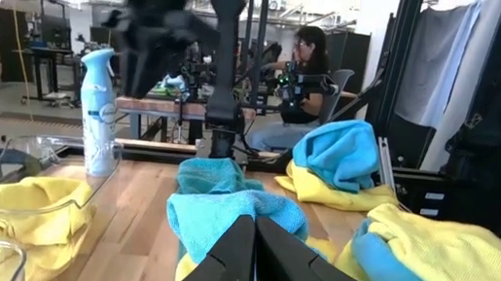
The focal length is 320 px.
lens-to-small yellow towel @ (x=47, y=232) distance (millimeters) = 366
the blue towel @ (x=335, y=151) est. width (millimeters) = 163
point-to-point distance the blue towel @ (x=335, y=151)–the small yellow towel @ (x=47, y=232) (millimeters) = 500
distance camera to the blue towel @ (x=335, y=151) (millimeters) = 613
